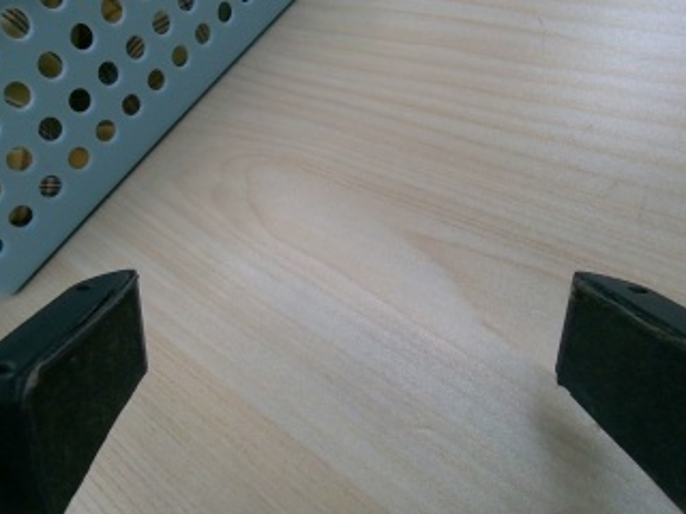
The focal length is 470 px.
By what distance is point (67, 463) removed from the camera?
63 millimetres

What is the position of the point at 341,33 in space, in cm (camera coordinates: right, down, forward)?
(-0.1, -10.1, 21.1)

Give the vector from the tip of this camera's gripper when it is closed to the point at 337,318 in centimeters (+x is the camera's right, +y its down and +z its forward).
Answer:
(-0.2, 1.2, 2.8)

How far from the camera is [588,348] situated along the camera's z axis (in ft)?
0.283

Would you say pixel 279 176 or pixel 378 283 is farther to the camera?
pixel 279 176

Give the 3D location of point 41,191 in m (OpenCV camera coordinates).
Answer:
(-0.112, -0.024, 0.164)

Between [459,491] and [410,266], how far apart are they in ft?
0.204

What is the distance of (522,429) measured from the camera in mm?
116

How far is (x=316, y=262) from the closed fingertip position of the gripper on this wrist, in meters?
0.041

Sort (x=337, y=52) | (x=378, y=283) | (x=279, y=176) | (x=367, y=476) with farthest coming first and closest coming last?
(x=337, y=52) > (x=279, y=176) > (x=378, y=283) > (x=367, y=476)

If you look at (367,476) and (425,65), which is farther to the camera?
(425,65)

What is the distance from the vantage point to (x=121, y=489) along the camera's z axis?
5.02 inches

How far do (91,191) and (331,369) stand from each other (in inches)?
4.87

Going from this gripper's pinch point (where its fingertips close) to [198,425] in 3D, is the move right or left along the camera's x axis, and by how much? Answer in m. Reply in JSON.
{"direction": "left", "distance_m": 0.042}

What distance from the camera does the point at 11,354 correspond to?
5.9cm

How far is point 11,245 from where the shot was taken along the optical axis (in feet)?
0.530

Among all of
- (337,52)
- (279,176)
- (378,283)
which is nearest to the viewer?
(378,283)

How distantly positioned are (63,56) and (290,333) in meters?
0.121

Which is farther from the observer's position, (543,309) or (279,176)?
(279,176)

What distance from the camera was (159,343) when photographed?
0.149 metres

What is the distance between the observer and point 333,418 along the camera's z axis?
126 mm

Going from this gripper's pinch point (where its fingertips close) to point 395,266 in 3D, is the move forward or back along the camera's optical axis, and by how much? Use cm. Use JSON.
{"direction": "forward", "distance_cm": 3.3}

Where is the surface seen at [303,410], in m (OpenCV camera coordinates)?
(-0.011, 0.043, 0.129)

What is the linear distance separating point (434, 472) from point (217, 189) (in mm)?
124

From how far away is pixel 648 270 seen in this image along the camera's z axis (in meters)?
0.130
